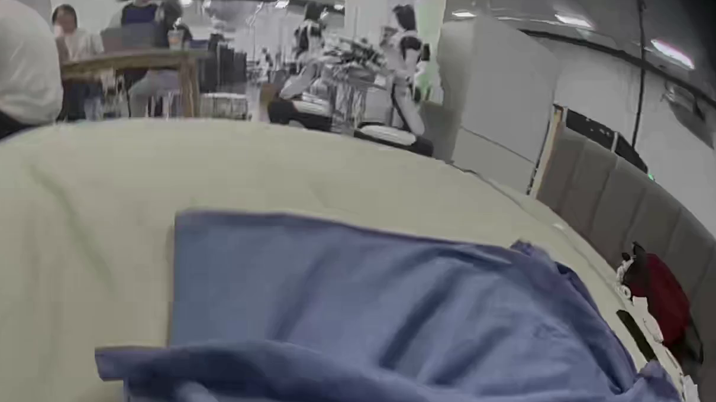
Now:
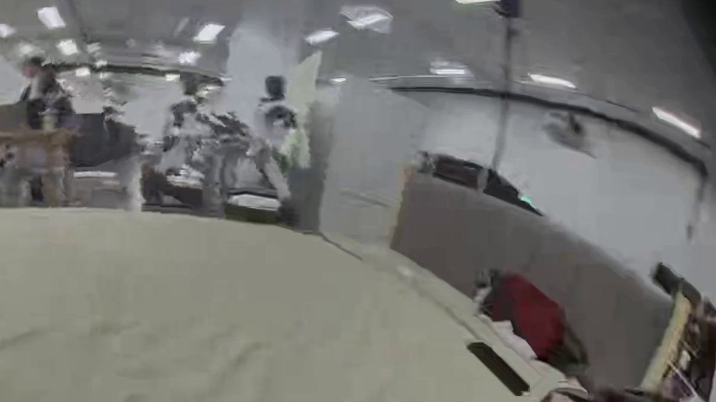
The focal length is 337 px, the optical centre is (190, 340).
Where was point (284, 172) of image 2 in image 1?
[417, 106]
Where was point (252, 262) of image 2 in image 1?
[433, 189]
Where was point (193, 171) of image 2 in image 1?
[317, 98]
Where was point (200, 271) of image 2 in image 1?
[393, 188]
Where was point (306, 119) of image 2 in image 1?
[437, 53]
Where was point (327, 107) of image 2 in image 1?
[459, 43]
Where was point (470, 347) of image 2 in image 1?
[618, 313]
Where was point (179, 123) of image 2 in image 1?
[304, 48]
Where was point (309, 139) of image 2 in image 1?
[440, 75]
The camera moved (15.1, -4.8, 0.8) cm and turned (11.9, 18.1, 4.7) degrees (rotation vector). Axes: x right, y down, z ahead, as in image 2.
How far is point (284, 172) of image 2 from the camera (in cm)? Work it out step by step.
Match in image 1: (417, 106)
Lens distortion: too large to triangulate
Depth by eye ~ 287.5 cm
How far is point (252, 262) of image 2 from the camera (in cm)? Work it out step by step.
Match in image 1: (433, 189)
Lens distortion: too large to triangulate
Depth by eye ~ 72.8 cm
